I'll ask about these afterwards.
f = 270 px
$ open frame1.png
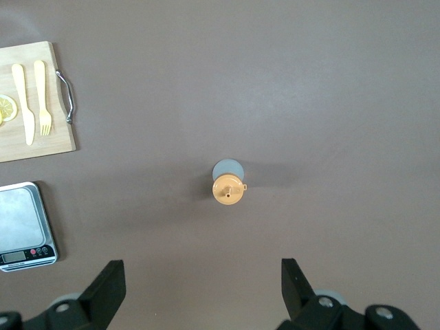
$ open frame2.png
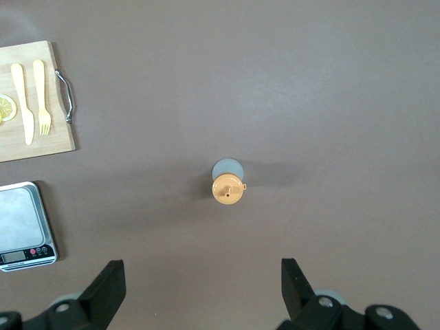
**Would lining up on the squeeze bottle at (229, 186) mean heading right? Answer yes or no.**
Yes

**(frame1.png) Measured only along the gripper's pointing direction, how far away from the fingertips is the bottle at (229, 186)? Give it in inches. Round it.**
About 11 inches

